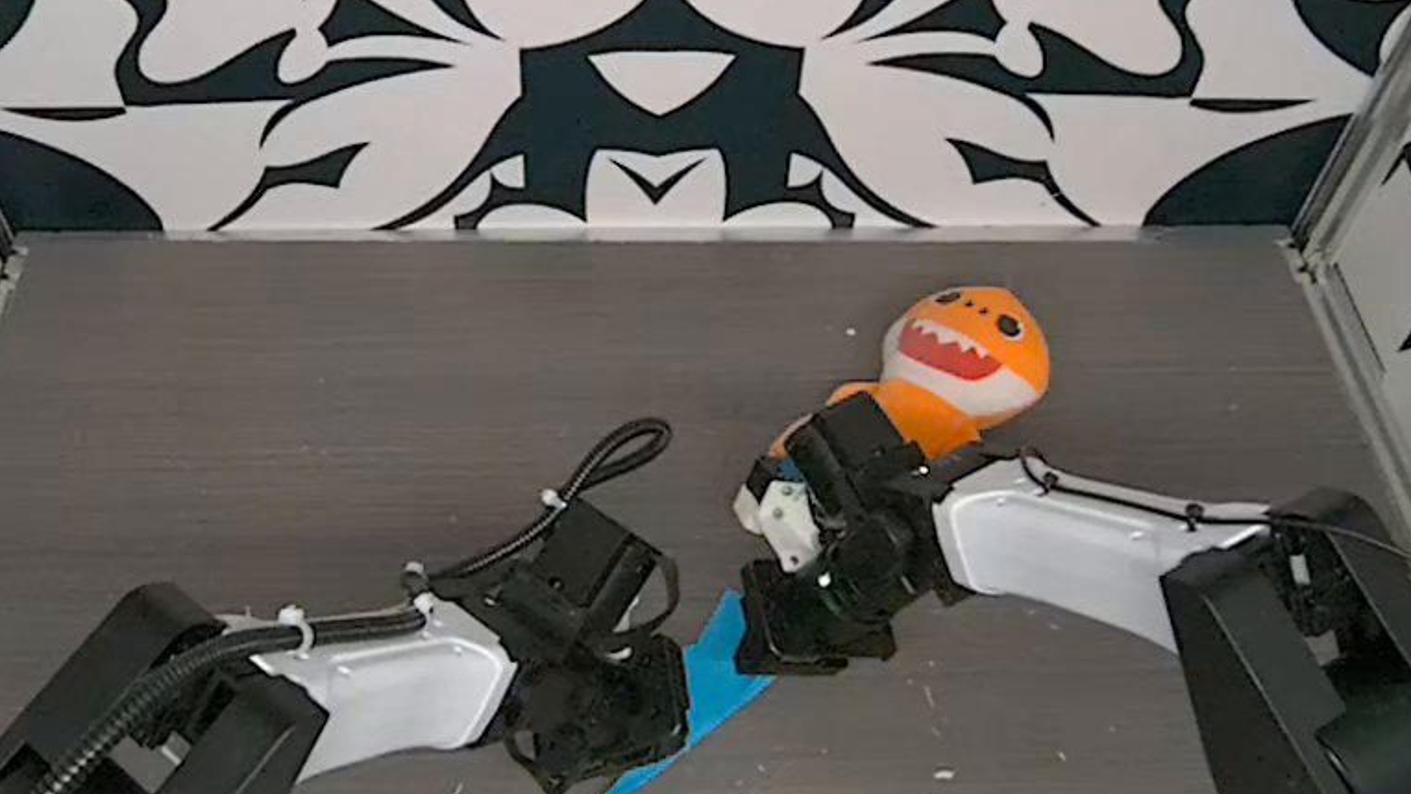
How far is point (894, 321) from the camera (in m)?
1.107
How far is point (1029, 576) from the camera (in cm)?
68.6
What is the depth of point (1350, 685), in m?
0.551
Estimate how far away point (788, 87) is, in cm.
118.2
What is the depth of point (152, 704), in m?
0.459
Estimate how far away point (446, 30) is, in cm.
113.2
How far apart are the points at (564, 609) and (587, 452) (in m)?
0.091
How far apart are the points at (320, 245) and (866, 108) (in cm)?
49.1
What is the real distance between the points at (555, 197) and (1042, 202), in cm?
44.2
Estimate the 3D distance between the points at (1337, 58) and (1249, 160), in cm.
11.1
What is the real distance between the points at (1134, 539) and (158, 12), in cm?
85.1
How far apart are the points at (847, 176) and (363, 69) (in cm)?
43.2
